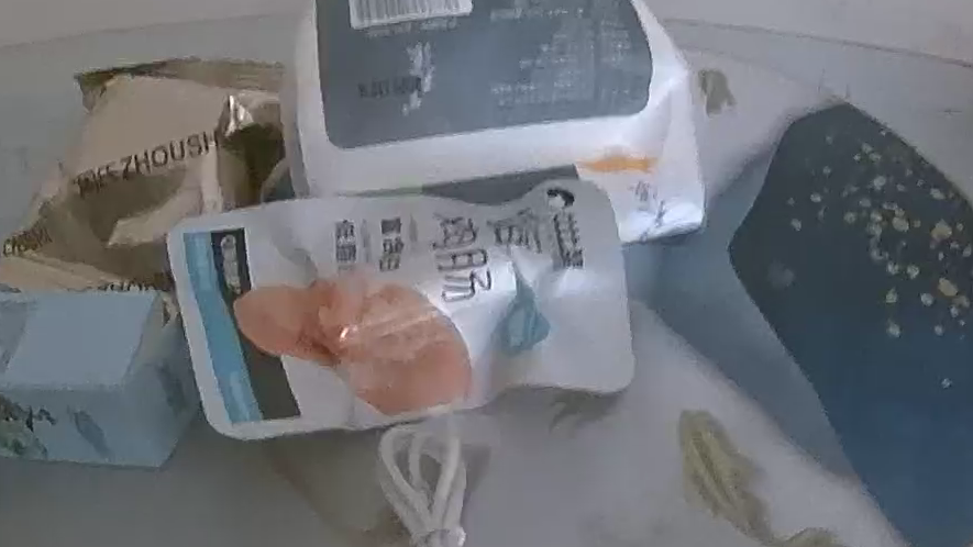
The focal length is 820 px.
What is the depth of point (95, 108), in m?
0.216
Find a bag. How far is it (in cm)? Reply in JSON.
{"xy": [342, 313], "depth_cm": 19.1}
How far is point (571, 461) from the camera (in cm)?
19.2
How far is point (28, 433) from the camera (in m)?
0.178
